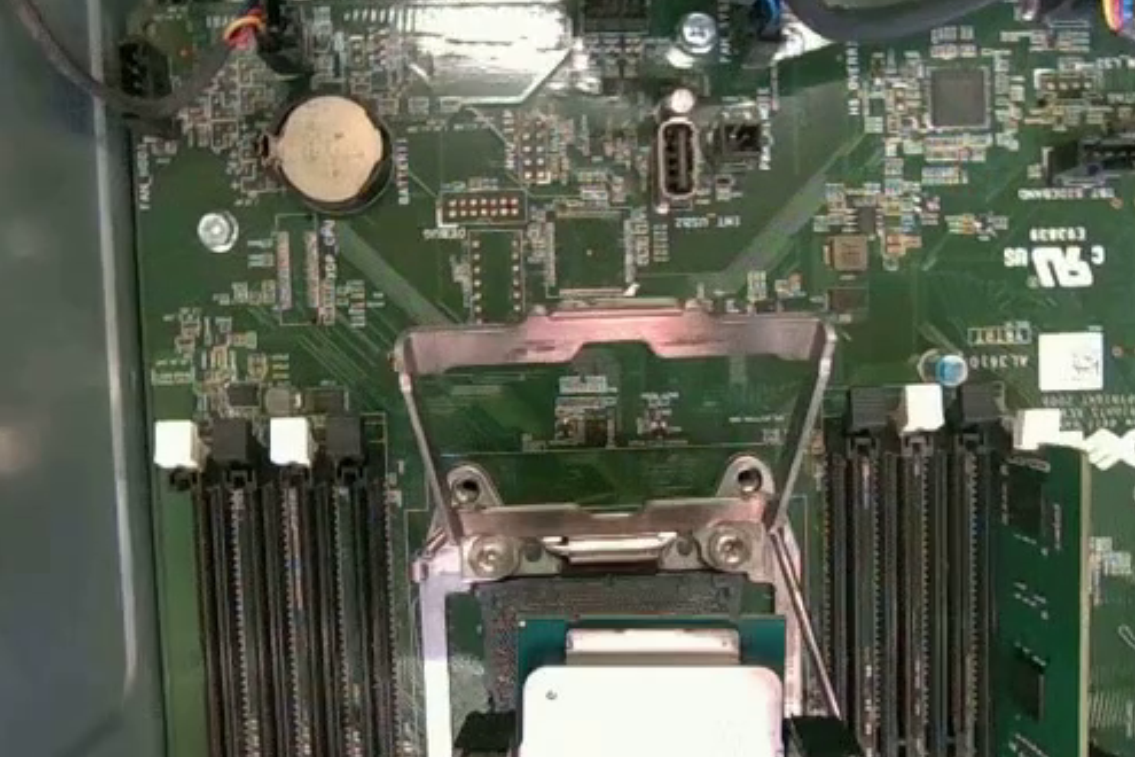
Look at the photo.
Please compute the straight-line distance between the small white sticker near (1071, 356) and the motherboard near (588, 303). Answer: 3.9 inches or so.
